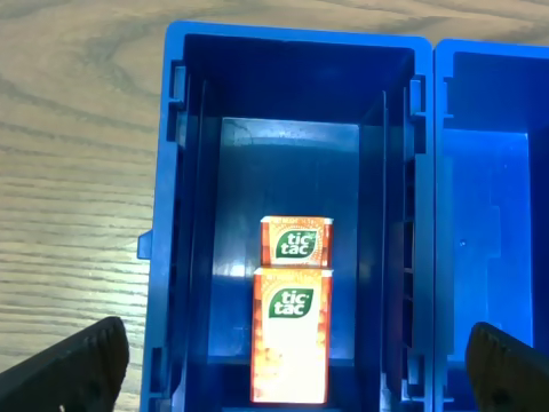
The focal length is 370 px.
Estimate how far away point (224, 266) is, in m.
0.201
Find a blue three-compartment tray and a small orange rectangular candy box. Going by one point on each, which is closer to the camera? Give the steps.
Blue three-compartment tray: pixel (471, 149), depth ≈ 21.4 cm
Small orange rectangular candy box: pixel (291, 327), depth ≈ 15.5 cm
Depths: 15.5 < 21.4
Closer to the camera: small orange rectangular candy box
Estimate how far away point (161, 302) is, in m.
0.121
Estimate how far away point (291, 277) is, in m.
0.155
